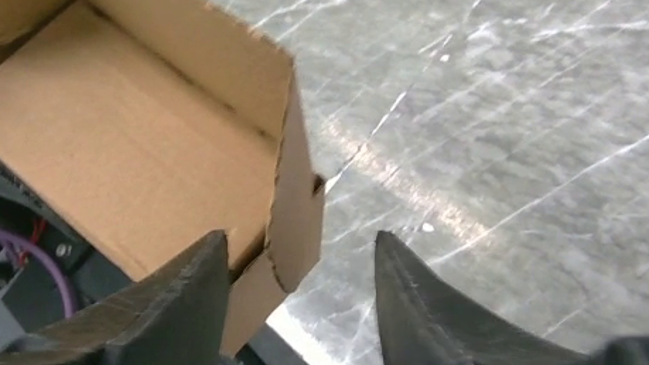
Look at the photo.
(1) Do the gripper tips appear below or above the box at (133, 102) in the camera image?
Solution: Below
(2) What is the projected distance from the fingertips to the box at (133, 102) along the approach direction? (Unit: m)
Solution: Around 0.048 metres
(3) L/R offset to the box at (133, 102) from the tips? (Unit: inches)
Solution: Left by 2.1 inches
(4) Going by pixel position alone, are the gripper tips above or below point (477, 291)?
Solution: Above
